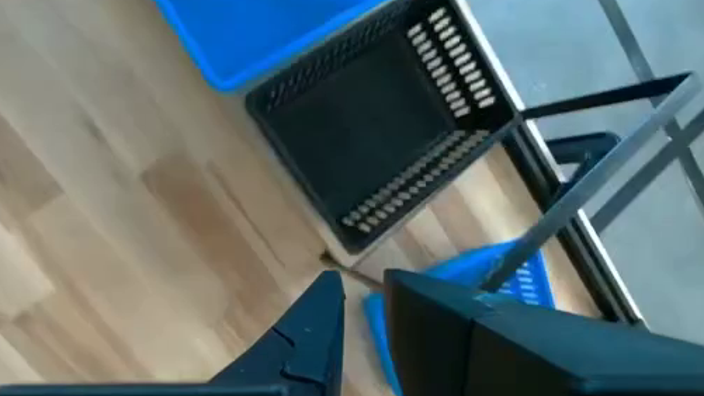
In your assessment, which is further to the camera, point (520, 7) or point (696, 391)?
point (520, 7)

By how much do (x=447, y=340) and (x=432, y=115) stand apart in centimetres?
33.8

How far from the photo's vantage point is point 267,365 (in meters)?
0.06

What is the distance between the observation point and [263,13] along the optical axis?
0.33 meters

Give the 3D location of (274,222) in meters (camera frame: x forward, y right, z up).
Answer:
(0.357, -0.061, -0.020)

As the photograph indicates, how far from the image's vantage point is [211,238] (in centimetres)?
33.8

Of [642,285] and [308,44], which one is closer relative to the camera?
[308,44]

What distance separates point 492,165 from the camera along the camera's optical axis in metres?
0.44

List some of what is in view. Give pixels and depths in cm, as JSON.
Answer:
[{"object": "black basket", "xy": [384, 124], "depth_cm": 37.5}]

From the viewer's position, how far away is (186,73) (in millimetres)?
333

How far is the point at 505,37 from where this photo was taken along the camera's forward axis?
147.0 centimetres

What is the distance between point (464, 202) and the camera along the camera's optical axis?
42.5 centimetres

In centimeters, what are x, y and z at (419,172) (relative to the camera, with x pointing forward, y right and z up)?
(37.2, 5.3, 2.0)

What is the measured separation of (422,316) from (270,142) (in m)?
0.20

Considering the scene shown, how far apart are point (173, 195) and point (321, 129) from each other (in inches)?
4.83

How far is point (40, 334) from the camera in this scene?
0.29m

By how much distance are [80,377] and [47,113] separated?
0.18 meters

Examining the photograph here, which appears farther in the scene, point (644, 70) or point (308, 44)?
point (644, 70)
